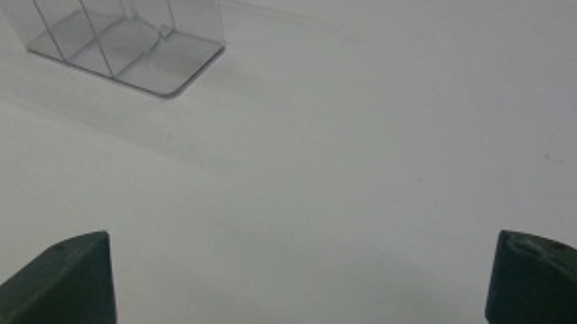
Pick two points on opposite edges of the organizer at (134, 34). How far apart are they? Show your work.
Actual size ≈ 13.1 cm
Opposite edges: (22, 42), (222, 42)
Size in pixels = 222 − 22 = 200 px
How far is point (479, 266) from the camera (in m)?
0.162
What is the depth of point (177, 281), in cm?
16.9
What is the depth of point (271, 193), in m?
0.191
